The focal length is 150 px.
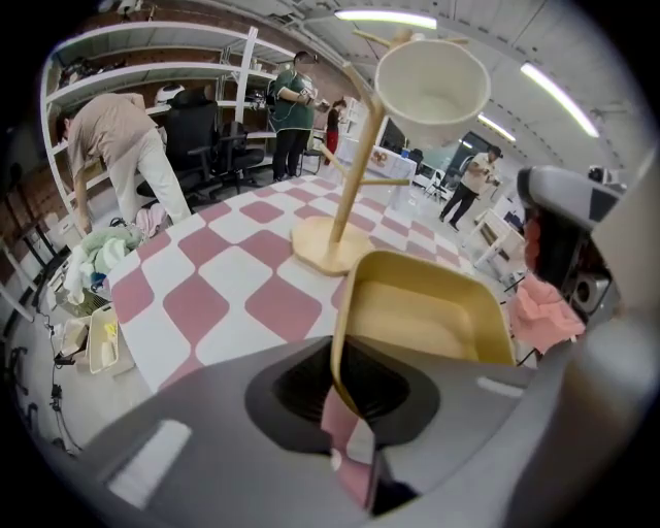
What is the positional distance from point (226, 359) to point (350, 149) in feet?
4.568

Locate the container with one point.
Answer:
[434, 316]

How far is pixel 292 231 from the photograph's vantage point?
266mm

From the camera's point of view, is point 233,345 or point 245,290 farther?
point 245,290

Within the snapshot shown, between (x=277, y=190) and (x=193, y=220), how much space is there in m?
0.223

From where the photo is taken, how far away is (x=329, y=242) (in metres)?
0.266

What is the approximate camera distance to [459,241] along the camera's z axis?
7.507ft

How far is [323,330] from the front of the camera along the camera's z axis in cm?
17.0

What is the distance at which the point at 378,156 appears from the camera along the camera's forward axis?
1.007 meters

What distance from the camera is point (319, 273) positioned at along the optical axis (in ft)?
0.741

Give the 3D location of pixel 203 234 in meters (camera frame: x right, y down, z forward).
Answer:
(-0.215, -0.048, 0.218)

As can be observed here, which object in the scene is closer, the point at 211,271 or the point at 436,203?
the point at 211,271

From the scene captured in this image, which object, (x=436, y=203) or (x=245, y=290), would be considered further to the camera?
(x=436, y=203)

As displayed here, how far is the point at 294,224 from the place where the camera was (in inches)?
11.61

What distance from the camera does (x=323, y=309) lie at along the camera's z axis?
0.188 meters

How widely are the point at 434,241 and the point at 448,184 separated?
5.711 metres

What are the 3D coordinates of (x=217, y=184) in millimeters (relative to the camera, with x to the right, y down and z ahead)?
(-1413, -978, 1560)

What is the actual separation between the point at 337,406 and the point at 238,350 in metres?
0.112
